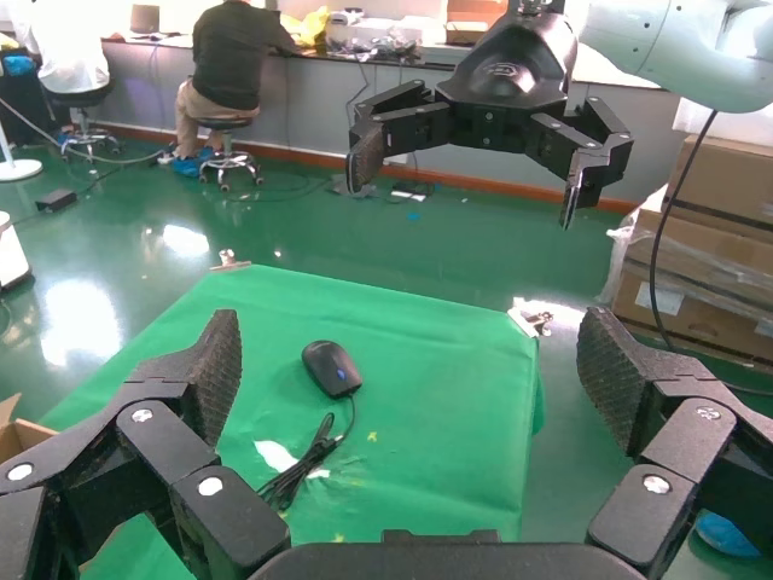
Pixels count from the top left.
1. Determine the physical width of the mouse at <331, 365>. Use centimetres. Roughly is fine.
6
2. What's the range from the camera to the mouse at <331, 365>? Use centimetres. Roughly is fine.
73
